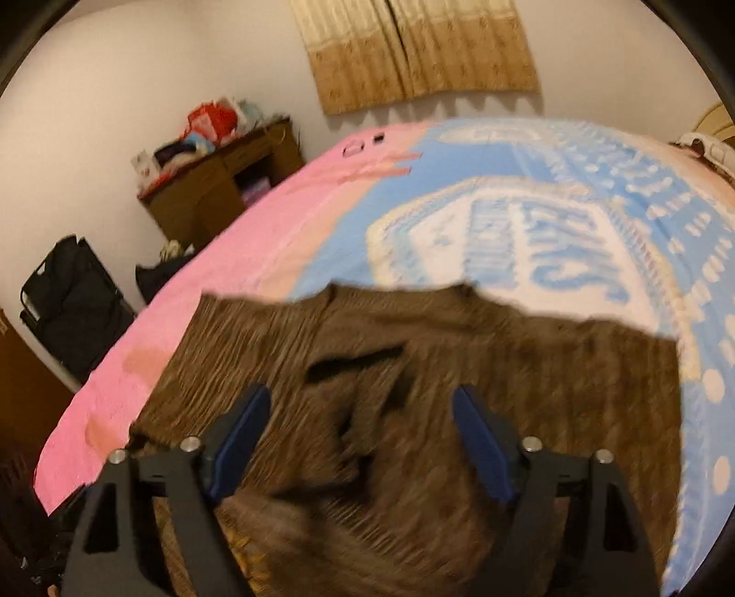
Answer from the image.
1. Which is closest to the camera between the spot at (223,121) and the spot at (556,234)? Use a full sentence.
Looking at the spot at (223,121) and the spot at (556,234), the camera sits closer to the spot at (556,234).
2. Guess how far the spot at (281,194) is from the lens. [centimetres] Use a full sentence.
The distance between the lens and the spot at (281,194) is 58.3 cm.
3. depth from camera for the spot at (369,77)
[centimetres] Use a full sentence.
From the viewpoint of this photo, the spot at (369,77) is 141.0 cm away.
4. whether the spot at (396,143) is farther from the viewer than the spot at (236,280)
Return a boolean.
true
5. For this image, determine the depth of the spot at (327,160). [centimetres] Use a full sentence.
The camera depth at the spot at (327,160) is 74.7 cm.
